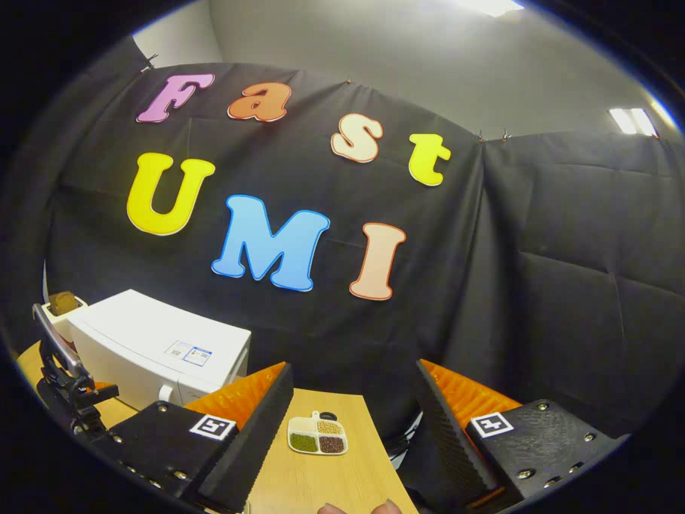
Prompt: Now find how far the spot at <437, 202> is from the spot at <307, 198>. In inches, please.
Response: 21

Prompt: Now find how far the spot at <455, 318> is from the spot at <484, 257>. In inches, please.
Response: 12

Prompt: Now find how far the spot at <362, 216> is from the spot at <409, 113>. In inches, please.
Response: 25

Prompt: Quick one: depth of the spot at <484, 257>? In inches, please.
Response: 33

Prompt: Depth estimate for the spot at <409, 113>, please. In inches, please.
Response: 35

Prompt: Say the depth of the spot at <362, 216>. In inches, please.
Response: 32

